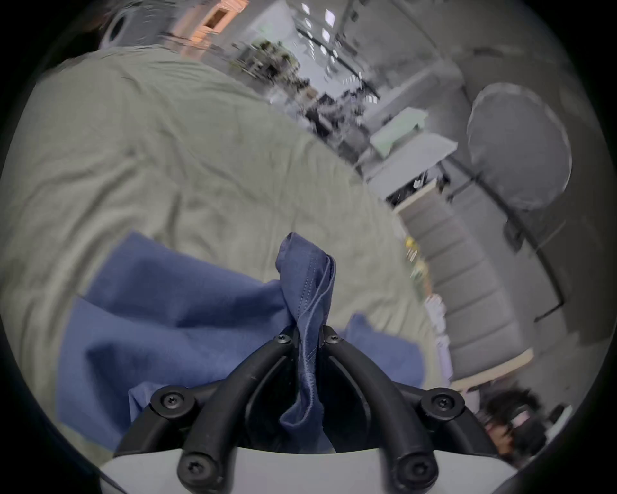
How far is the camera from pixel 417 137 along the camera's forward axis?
9.318ft

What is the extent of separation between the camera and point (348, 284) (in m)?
0.311

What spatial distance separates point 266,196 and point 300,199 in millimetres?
88

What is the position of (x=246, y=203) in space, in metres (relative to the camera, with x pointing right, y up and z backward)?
(-0.084, 0.061, -0.236)

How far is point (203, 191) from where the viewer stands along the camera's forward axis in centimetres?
19.1

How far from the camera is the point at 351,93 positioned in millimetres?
2739

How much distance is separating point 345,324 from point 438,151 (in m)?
3.170

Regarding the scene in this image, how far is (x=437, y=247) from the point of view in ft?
2.743

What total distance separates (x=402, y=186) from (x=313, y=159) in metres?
2.480

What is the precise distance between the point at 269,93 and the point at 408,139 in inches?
123.08

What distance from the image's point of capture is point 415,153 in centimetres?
259.9

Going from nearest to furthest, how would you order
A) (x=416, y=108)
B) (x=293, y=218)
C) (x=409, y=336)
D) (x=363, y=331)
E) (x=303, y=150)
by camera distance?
1. (x=363, y=331)
2. (x=293, y=218)
3. (x=409, y=336)
4. (x=303, y=150)
5. (x=416, y=108)

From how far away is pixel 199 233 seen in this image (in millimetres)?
164

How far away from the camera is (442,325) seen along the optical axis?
0.609 metres

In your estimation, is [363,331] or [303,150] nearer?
[363,331]

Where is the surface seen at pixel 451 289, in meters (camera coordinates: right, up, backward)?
(0.678, -0.197, -0.686)

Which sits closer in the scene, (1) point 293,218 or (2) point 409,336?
(1) point 293,218

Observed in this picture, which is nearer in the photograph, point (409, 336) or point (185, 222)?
point (185, 222)

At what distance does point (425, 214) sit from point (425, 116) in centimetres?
347.9

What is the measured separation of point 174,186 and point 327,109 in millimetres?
4076

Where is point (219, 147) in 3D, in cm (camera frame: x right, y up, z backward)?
(-14.6, 16.6, -25.0)

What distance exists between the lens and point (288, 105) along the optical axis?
3.357m

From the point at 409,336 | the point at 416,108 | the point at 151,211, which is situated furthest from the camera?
the point at 416,108
